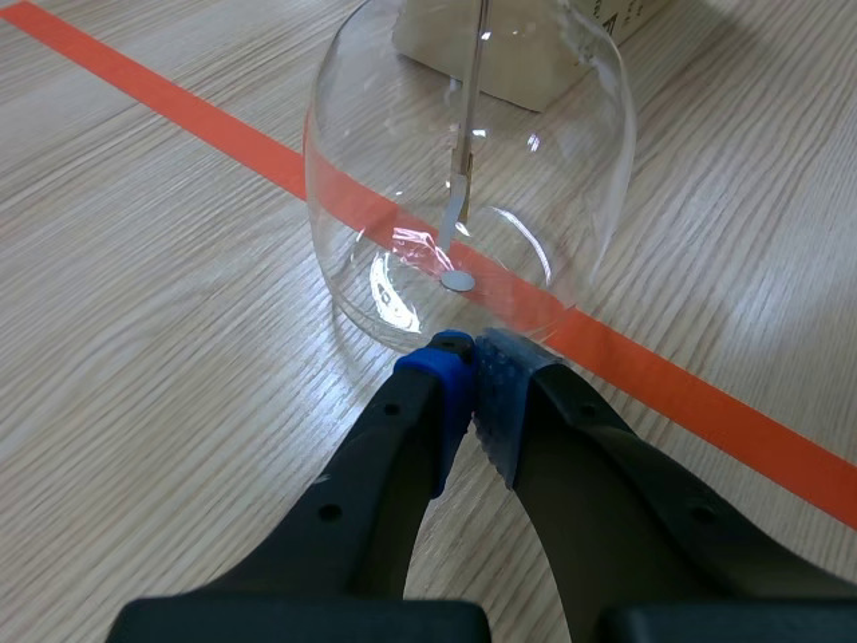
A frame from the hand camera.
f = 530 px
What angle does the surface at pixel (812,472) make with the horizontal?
around 1°
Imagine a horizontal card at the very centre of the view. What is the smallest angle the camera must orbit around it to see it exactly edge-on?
around 56°
